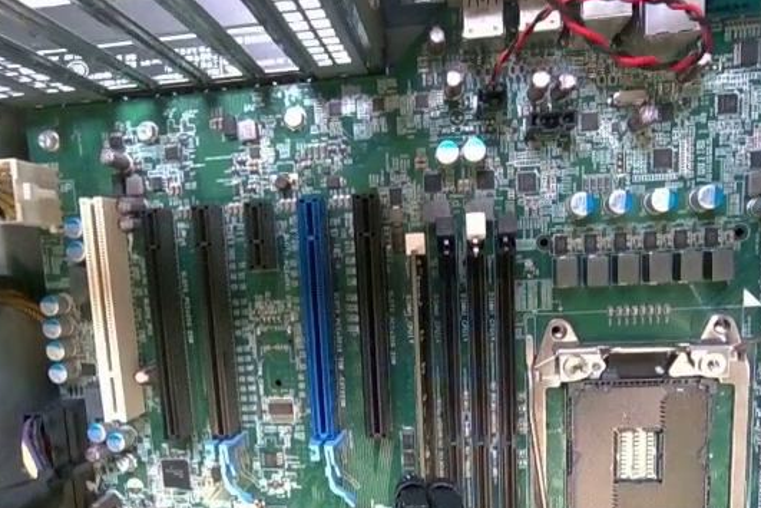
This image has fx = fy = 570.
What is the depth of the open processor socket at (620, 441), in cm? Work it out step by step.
Actual size ~ 7.5 cm
Edge pixels: (536, 441), (747, 441)
Size in pixels = 747 - 536 = 211 px
Distance = focal length * actual size / size in pixels = 570 * 7.5 / 211 = 20.3 cm
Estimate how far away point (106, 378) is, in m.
0.216
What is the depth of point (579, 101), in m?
0.195
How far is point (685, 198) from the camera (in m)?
0.195
